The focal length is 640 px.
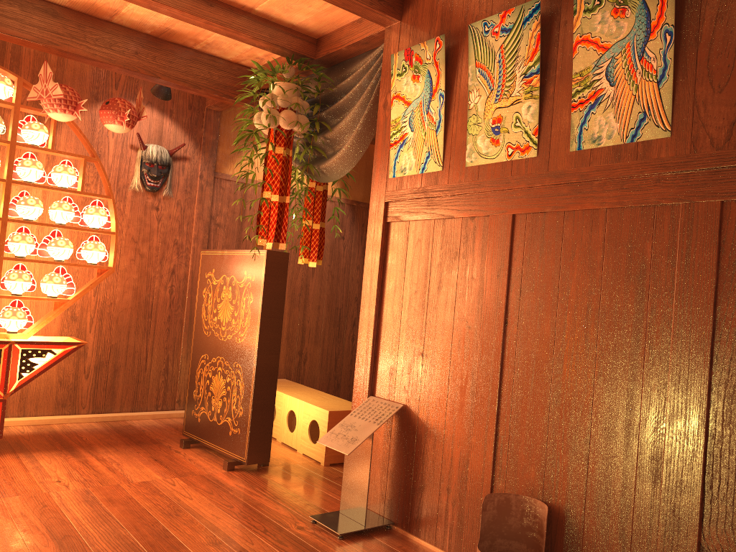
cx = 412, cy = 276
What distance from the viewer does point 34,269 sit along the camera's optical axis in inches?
168

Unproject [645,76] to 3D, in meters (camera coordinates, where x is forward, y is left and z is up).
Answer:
(2.08, -0.76, 0.65)

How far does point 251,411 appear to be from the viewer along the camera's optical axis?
353cm

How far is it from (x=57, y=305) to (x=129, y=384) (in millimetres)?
1048

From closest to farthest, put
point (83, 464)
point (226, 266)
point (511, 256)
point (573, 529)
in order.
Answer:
point (573, 529) → point (511, 256) → point (83, 464) → point (226, 266)

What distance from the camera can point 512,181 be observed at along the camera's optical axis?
2493 millimetres

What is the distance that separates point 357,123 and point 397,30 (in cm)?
57

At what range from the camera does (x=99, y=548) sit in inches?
94.8

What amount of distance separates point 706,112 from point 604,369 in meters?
0.87

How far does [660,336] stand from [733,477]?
45cm

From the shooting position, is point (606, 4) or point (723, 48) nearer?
point (723, 48)

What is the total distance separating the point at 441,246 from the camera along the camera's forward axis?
2808 mm

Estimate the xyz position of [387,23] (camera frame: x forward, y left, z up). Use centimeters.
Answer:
(318, 12, 127)

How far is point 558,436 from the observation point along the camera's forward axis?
2.26m

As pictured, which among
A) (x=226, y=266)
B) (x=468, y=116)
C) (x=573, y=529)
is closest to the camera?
(x=573, y=529)

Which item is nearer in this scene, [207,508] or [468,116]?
[468,116]

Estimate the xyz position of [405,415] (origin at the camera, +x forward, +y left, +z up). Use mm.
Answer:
(2888, 31, -635)

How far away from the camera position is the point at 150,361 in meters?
4.78

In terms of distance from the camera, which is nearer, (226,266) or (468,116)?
(468,116)

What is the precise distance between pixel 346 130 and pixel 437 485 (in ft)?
6.47

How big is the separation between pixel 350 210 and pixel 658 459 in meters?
4.33

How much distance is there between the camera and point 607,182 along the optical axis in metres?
2.18

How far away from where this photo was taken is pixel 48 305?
4328 mm
